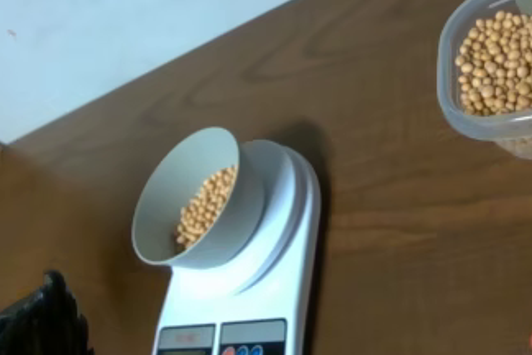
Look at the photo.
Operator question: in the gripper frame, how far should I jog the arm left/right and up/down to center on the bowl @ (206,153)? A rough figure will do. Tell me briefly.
It's 11 cm left and 15 cm down.

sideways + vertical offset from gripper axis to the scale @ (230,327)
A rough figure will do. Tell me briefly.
You'd move 7 cm left and 24 cm down.

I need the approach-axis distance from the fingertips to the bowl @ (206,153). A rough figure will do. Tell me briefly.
I'd say 34 cm.

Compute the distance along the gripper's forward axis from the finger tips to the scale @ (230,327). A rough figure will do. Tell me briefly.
It's 23 cm.

